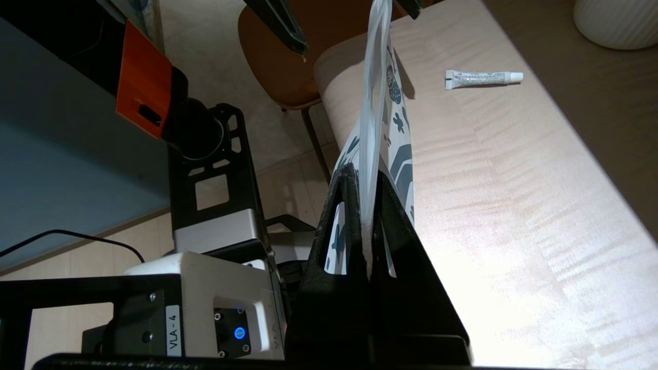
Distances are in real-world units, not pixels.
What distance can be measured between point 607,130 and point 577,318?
174 millimetres

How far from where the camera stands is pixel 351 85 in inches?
15.11

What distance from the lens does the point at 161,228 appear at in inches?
50.49

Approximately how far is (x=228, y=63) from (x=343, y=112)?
51.79 inches

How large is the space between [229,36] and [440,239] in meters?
1.59

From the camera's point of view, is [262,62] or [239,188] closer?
[239,188]

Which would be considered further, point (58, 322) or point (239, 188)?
point (58, 322)

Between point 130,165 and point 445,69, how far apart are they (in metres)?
1.00

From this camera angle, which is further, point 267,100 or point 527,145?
point 267,100

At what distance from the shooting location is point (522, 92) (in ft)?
1.10

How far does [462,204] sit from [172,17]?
1916 mm

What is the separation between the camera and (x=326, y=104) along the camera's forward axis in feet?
1.33

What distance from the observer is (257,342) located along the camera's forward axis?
442 mm

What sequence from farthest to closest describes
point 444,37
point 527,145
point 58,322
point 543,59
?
1. point 58,322
2. point 444,37
3. point 543,59
4. point 527,145

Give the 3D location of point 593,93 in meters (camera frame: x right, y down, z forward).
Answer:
(0.253, -0.091, 0.320)

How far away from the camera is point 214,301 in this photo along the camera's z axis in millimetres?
356

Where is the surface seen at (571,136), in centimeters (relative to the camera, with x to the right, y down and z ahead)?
(22.5, -4.7, 31.0)

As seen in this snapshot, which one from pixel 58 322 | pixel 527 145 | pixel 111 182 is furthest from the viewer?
pixel 58 322

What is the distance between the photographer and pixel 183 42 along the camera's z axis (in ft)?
5.34

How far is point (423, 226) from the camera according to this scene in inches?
12.26

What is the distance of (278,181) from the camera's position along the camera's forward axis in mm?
1239

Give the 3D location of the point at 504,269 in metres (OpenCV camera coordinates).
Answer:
(0.148, 0.070, 0.284)

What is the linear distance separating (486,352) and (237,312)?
365mm
